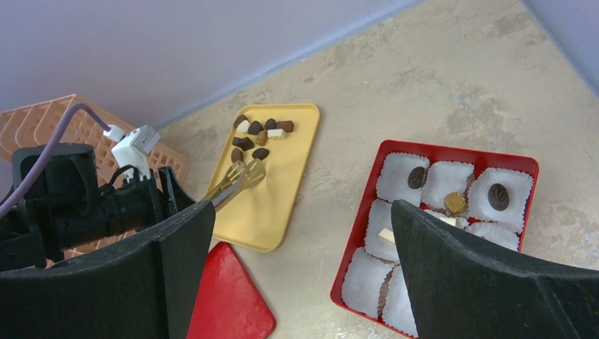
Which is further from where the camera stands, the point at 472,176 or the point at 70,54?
the point at 70,54

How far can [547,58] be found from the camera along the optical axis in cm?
46.0

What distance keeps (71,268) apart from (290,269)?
1.542ft

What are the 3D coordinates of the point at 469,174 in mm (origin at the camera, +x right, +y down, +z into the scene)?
(233, -1, 433)

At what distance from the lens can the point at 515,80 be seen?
46.9 centimetres

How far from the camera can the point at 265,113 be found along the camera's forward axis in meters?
0.69

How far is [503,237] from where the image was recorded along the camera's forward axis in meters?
0.38

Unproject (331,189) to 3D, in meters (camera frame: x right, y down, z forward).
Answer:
(0.046, 0.026, 0.541)

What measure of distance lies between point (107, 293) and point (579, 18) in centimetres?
60.5

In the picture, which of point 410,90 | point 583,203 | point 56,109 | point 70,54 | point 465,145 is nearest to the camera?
point 583,203

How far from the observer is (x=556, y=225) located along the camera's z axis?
1.231ft

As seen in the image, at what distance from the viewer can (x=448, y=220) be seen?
418mm

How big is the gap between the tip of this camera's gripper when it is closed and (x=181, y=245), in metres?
0.06

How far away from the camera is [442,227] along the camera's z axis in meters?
0.10

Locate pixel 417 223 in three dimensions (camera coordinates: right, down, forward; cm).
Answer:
(4.3, 1.9, 11.7)

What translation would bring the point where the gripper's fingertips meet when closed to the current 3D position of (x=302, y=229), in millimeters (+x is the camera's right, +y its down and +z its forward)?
(-3, 80, 386)

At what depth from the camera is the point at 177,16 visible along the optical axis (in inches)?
24.79

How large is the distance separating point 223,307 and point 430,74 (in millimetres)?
552

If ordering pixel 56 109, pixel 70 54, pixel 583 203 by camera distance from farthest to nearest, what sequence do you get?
pixel 70 54, pixel 56 109, pixel 583 203

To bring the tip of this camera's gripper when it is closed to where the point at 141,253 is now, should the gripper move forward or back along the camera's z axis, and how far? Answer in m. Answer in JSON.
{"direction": "back", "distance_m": 0.065}

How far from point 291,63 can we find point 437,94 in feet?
1.16

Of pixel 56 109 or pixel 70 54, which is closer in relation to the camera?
pixel 56 109

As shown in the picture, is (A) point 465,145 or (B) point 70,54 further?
(B) point 70,54

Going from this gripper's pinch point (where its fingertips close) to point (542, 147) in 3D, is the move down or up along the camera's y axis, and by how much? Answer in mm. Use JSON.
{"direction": "up", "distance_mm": 52}

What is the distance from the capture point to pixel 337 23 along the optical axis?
2.236ft

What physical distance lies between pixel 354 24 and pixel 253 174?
0.40m

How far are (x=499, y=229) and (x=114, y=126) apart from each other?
0.53 m
